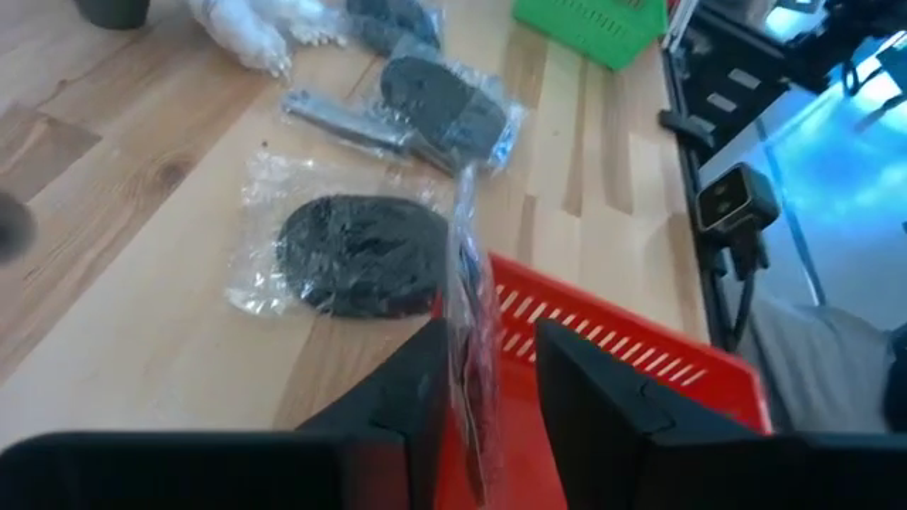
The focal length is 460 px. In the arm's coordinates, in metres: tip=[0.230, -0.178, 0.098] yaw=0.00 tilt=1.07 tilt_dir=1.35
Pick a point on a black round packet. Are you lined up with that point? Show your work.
Black round packet: at (360, 242)
Where the gripper would land if it went straight down: (384, 459)
Gap right in the picture ~ -0.025 m
Gap up in the picture ~ 0.102 m
Picture right, in the arm's axes = (cos(yaw), sin(yaw)) = (cos(0.00), sin(0.00)) = (1.000, 0.000)
Picture up, in the arm's axes = (-sin(yaw), cos(yaw)) = (0.000, 1.000)
Move = gap right * picture right + gap up * picture up = -0.025 * (1.000, 0.000) + 0.102 * (0.000, 1.000) = (-0.025, 0.102) m
Target = tip + move = (0.230, -0.178) + (-0.025, 0.102) = (0.205, -0.076) m
Distance to move = sqrt((-0.025)**2 + 0.102**2) = 0.105 m
Lined up (within 0.02 m)? 0.105 >= 0.02, so no
